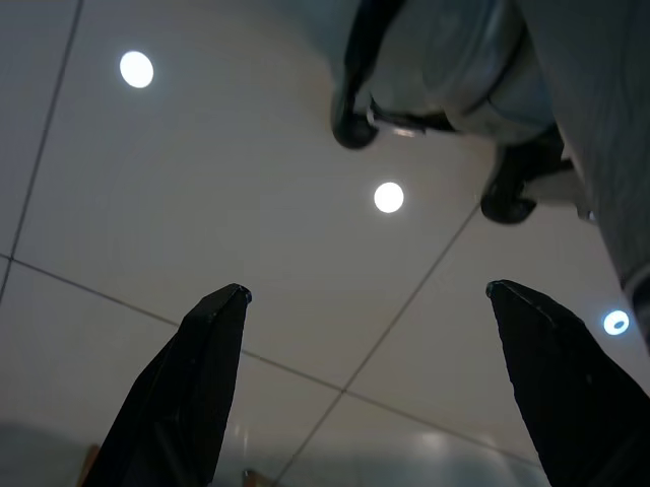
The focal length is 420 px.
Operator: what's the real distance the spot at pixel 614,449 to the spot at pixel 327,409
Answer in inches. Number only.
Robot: 27.6
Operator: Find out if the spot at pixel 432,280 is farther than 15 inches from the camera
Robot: Yes.
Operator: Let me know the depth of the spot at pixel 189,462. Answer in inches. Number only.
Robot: 2.8
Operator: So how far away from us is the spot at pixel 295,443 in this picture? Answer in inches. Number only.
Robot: 28.5
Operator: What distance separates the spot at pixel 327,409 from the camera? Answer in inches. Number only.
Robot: 28.2
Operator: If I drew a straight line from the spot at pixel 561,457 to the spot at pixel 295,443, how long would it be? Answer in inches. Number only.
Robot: 28.5
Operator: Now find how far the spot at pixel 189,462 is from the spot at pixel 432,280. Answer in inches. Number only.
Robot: 23.8
